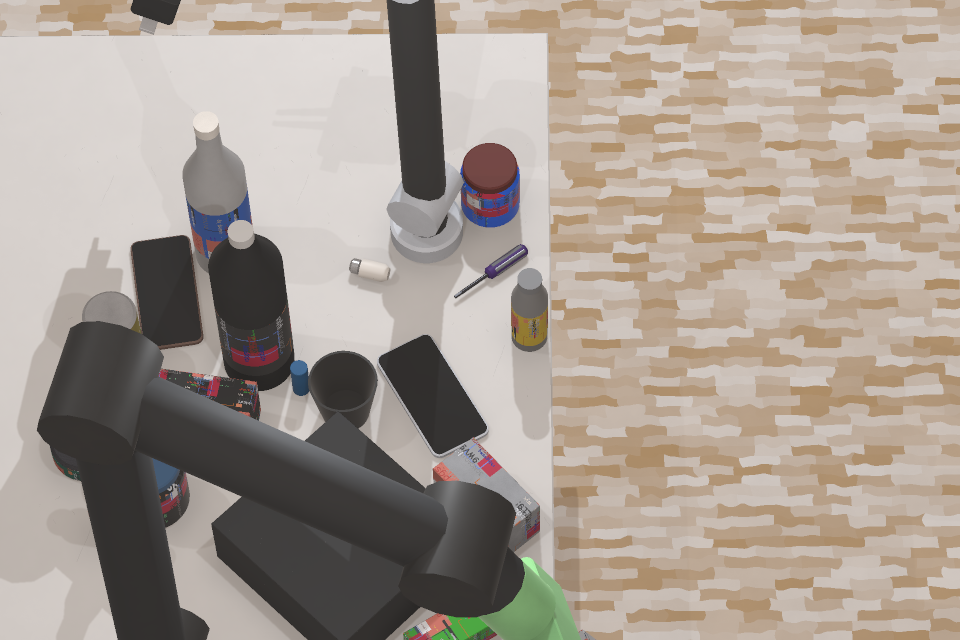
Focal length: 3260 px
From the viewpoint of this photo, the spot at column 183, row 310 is 4.06m away.
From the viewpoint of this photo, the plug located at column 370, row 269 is 4.07m away.
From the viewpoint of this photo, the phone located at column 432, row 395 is 4.00m away.
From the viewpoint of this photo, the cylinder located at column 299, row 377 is 3.96m away.
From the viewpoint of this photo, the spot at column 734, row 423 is 4.77m away.
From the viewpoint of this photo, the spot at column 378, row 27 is 5.12m away.
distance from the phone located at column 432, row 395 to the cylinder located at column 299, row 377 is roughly 0.17m
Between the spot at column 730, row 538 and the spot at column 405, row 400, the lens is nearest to the spot at column 405, row 400.
